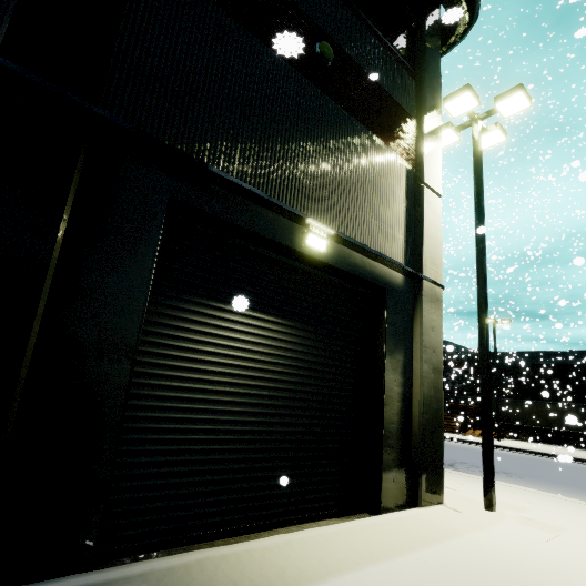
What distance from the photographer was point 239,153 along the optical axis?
5.68 m

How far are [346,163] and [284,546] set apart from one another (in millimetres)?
6797

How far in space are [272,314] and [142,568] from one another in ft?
12.3

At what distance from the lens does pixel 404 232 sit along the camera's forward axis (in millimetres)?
8586

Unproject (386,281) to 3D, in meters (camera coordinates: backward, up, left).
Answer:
(-7.82, 0.25, -2.02)

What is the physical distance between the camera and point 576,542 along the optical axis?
6.08 metres

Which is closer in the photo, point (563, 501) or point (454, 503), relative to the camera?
point (454, 503)

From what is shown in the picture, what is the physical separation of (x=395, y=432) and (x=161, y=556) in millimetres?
4819

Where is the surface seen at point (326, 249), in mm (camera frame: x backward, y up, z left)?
(-6701, 818, -616)

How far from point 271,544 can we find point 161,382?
2584mm

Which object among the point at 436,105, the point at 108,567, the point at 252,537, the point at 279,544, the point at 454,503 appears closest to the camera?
the point at 108,567

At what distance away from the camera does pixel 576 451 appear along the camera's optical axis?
27024 millimetres

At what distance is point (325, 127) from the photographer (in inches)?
284

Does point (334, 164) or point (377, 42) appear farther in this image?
point (377, 42)

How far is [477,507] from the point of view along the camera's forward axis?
7588mm

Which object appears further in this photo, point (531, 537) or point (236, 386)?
point (531, 537)

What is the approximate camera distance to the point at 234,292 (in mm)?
5631

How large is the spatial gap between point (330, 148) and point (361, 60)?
2876mm

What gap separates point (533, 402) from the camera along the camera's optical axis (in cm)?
3464

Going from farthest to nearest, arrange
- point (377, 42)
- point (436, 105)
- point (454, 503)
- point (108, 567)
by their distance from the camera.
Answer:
point (436, 105) → point (377, 42) → point (454, 503) → point (108, 567)

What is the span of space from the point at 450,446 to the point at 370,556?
21294mm

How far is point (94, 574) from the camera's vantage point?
133 inches

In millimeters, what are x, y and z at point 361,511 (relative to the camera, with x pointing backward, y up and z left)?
(-6723, -4186, -1295)
